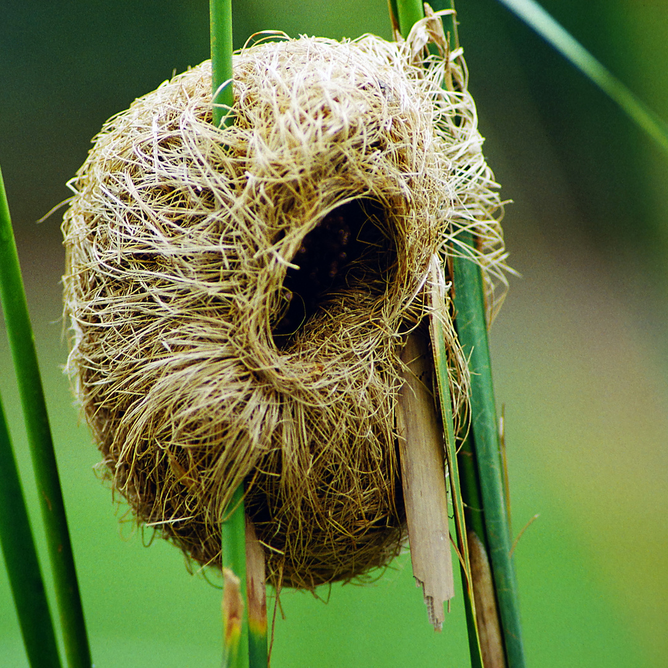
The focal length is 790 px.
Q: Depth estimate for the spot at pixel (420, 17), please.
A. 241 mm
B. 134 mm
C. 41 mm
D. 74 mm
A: A.
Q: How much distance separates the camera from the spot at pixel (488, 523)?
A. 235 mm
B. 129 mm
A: A.
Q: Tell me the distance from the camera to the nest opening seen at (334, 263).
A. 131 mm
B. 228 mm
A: B.
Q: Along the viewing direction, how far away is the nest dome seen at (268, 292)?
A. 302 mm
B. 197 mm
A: B.
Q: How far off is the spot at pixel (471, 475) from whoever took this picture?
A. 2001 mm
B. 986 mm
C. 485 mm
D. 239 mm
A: D.
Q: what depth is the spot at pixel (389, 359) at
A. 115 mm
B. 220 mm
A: B.
